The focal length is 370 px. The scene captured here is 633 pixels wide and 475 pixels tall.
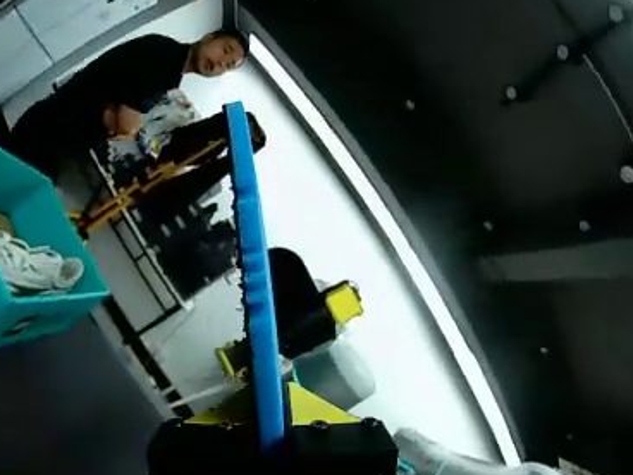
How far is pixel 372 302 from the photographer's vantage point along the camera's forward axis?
3341mm

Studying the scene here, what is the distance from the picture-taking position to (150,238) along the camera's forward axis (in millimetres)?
2580

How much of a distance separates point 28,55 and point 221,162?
6.396ft

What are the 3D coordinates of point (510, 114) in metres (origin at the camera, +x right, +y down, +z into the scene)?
(1.407, -0.874, 2.242)

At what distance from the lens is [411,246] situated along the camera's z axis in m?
3.186

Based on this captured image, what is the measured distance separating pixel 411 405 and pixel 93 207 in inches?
138.31

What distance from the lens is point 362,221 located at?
3.442 m

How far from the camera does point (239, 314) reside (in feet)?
10.053

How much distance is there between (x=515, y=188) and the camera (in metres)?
2.602

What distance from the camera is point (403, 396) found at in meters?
3.282

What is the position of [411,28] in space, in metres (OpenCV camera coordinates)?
(0.801, -1.650, 2.485)

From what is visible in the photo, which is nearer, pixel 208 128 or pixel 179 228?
pixel 208 128

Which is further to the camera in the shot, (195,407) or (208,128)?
(195,407)

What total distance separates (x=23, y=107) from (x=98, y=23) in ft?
3.186

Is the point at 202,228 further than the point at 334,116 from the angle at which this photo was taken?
No

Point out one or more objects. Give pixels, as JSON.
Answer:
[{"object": "insole", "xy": [248, 289]}]

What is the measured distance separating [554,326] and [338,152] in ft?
8.813

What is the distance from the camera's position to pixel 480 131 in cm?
260.1
